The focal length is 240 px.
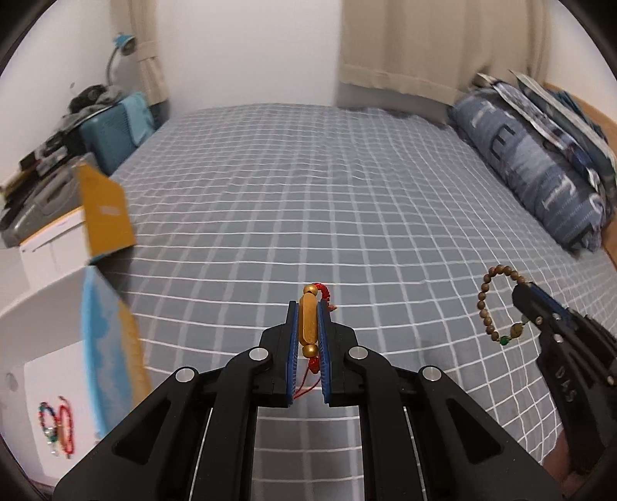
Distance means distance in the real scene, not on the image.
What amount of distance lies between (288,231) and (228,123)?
0.68m

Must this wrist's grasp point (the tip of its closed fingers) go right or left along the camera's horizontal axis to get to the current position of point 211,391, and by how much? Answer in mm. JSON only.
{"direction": "left", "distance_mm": 30}

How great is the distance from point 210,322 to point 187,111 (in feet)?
3.70

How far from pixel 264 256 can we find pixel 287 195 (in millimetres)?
189

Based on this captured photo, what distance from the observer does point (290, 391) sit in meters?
0.06

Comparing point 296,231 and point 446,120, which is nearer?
point 296,231

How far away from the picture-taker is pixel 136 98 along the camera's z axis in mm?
660

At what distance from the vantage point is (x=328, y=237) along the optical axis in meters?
0.41

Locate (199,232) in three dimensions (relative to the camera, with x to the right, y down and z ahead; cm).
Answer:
(-20.1, -3.9, 40.8)

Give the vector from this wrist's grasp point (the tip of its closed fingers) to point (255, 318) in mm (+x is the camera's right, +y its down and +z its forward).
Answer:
(-64, 47, 156)

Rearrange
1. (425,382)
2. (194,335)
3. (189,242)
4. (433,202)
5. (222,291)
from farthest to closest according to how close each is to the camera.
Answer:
(433,202), (189,242), (222,291), (194,335), (425,382)

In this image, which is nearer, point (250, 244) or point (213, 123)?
point (250, 244)

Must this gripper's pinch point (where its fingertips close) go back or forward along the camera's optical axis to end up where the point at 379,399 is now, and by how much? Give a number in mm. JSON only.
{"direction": "back", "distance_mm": 77}

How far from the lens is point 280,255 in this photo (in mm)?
371

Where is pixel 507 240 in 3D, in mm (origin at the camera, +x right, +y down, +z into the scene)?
(488, -31, 423)

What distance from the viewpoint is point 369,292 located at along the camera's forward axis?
1.057ft

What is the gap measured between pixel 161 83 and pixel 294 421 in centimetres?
127.4

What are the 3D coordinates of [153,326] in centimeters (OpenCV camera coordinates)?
(-20.8, 9.9, 26.1)

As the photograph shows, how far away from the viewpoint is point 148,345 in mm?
242

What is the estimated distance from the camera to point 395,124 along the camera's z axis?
84.5cm

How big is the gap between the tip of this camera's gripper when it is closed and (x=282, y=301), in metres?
0.18

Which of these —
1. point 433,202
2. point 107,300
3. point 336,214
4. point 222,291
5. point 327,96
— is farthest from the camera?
point 327,96

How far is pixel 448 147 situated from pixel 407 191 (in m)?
0.49

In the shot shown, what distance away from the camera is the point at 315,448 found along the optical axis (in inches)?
7.07

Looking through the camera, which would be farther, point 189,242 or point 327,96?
point 327,96

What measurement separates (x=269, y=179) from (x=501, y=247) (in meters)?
0.58

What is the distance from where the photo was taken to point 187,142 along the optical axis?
73.3 cm
